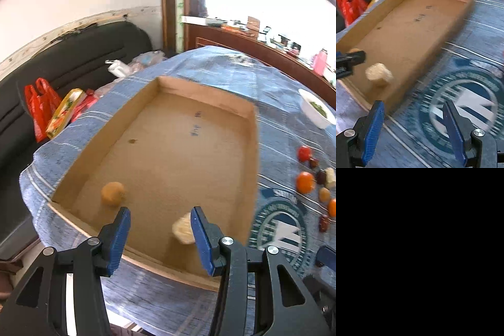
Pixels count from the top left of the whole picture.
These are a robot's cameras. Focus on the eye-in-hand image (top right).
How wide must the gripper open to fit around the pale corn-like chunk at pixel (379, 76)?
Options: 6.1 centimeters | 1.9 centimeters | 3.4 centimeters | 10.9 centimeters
3.4 centimeters
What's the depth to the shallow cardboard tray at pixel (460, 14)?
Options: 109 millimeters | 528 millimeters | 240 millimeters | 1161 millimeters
240 millimeters
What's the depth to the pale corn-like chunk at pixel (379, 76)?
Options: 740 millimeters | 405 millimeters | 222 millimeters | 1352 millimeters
222 millimeters
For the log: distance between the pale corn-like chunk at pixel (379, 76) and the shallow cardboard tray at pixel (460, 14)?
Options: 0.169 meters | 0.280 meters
0.169 meters
